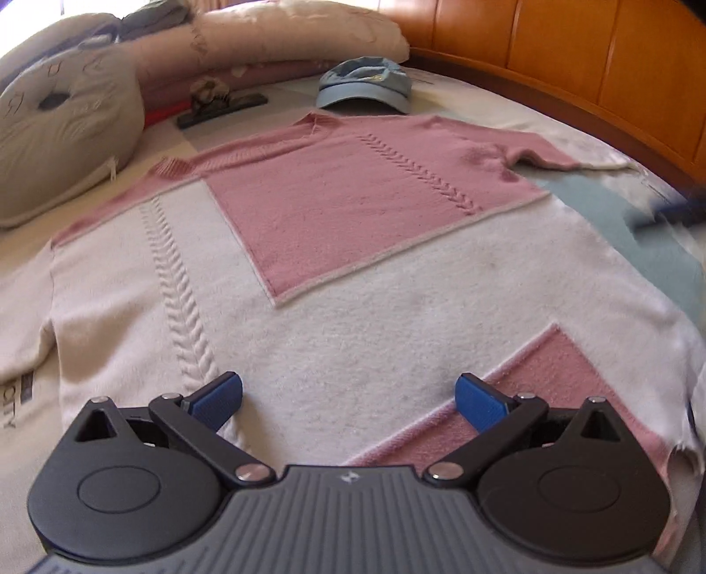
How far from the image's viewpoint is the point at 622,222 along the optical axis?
0.884 feet

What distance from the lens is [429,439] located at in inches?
5.19

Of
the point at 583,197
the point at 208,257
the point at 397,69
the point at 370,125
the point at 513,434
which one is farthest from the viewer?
the point at 397,69

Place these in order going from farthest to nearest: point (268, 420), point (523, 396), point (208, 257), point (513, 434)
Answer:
point (208, 257) → point (268, 420) → point (523, 396) → point (513, 434)

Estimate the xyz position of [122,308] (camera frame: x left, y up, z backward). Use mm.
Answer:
(147, -7, -177)

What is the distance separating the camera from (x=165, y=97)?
485 millimetres

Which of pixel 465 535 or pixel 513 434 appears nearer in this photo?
pixel 465 535

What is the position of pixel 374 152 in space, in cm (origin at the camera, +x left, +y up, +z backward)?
(-2.6, 15.5, -32.4)

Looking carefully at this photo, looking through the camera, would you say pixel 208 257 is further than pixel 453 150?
No

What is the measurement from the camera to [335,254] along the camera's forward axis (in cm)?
21.1

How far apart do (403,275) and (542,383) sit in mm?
104

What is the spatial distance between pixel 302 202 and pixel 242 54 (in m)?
0.534

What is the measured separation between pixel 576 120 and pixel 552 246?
22.92 inches

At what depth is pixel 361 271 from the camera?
0.660 feet

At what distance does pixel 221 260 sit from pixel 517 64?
0.834 metres

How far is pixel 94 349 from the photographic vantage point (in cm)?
15.5

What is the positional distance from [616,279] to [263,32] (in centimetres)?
73.8

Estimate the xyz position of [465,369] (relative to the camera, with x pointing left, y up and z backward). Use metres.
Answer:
(-0.058, -0.036, -0.156)

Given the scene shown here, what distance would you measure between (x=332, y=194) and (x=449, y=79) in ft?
2.332

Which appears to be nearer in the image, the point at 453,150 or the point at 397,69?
the point at 453,150

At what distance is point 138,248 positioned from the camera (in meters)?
0.219

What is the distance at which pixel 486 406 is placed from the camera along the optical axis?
10.7 cm

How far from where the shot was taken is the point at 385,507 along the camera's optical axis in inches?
2.05
